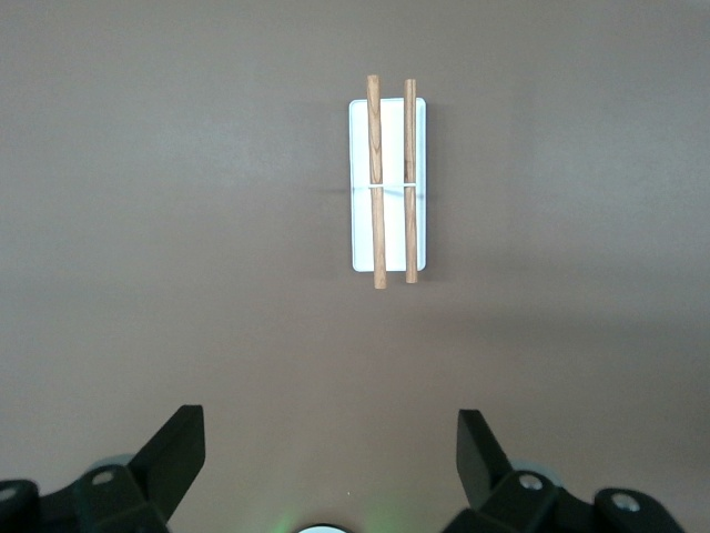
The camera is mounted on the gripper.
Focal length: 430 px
### 40 centimetres: is the spot at pixel <403, 414> farther than that from the camera? (yes/no)
yes

### Distance of the spot at pixel <312, 389> from the lens in centimeters? Just the number.
67.4

### How far is the spot at pixel <241, 494> from me, looking through this camera in centimeters? Just the number.
71.0

